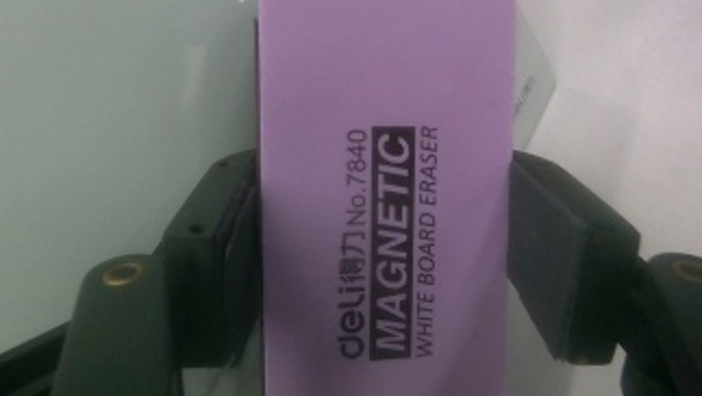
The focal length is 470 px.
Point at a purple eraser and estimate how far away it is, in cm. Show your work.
Location: (387, 31)
Edge pixels: (261, 186), (507, 186)
Span in the image = 507 - 261 = 246 px
True span ≈ 4.4 cm
Depth = focal length · true span / span in the image = 470 · 4.4 / 246 = 8.4 cm
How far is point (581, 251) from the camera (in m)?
0.07
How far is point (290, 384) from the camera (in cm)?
8.3
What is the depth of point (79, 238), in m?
0.10
